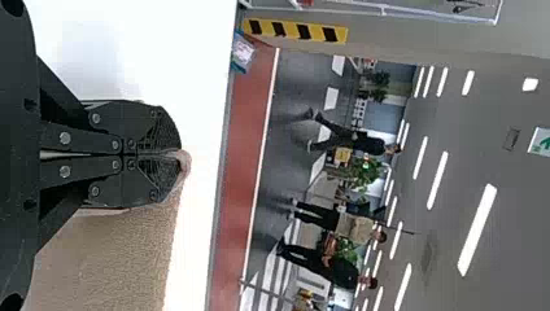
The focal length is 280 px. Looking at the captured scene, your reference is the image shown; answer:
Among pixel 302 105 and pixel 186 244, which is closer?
pixel 186 244

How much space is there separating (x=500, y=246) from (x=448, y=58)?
233.2 centimetres

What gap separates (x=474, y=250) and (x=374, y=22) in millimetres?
3307

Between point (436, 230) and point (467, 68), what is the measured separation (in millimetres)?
4019

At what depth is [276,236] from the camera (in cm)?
501.1

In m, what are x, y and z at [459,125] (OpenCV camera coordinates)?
(3.523, -0.561, 5.316)

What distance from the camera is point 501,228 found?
3.070 m

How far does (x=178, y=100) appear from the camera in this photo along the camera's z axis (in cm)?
43.6

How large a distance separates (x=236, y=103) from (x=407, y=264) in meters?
6.260

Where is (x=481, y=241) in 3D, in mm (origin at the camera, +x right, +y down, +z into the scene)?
(2548, 1078, 3427)

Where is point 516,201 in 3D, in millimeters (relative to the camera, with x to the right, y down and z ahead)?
(2524, 493, 2903)

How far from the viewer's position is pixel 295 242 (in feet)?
22.768

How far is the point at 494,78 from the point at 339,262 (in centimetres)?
376.1

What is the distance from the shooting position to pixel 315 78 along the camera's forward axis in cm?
518.1

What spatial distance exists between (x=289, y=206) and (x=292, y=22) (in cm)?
400.9

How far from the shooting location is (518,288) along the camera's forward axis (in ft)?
8.482

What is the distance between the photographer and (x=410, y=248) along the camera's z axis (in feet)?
22.343

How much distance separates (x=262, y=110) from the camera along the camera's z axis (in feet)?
9.872

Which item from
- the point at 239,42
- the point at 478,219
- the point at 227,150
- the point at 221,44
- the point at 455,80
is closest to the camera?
the point at 221,44

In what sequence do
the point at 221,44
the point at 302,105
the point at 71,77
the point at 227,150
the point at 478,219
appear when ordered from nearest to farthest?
1. the point at 71,77
2. the point at 221,44
3. the point at 227,150
4. the point at 478,219
5. the point at 302,105

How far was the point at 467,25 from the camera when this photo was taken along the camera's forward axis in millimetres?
1642

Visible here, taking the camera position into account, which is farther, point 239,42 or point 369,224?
point 369,224

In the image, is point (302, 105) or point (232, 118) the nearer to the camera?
point (232, 118)
